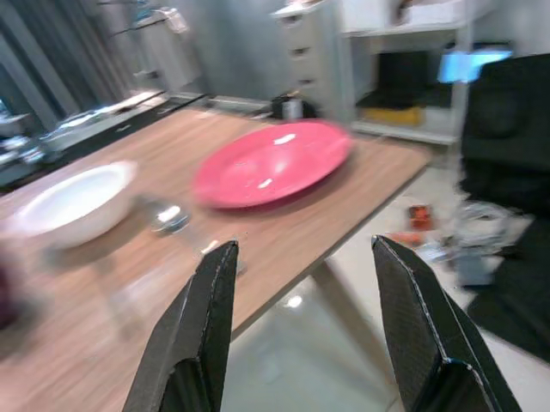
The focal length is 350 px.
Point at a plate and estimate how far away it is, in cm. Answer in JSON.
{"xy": [271, 160], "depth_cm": 47.5}
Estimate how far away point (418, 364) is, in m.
0.074
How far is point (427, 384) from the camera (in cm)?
6.9
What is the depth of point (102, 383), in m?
0.262
